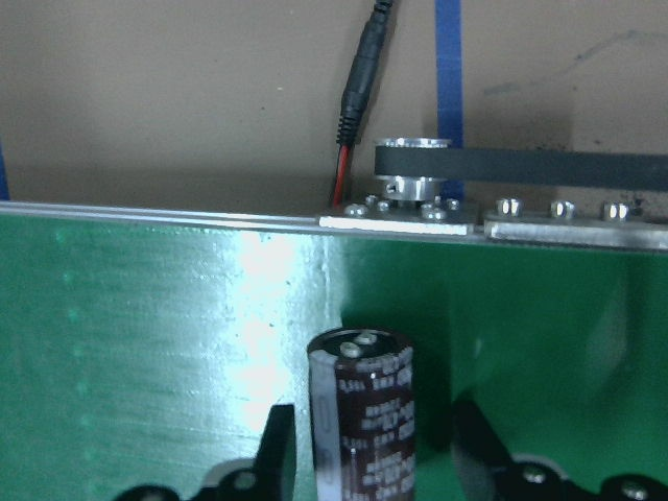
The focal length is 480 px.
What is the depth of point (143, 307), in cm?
17.4
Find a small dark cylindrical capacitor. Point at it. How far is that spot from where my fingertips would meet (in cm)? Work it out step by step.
Where the fingertips would meet: at (372, 428), depth ~ 16.0 cm
Small dark cylindrical capacitor: at (360, 375), depth ~ 12.5 cm
Ahead = object depth - fingertip depth = 12.5 - 16.0 = -3.5 cm
Right of the fingertips ~ -0.6 cm
Down from the fingertips ~ -2.7 cm
Distance = sqrt(ahead**2 + right**2 + down**2) = sqrt((-3.5)**2 + (-0.6)**2 + (-2.7)**2) = 4.5 cm
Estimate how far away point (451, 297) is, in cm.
14.4
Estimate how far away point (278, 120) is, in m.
0.219
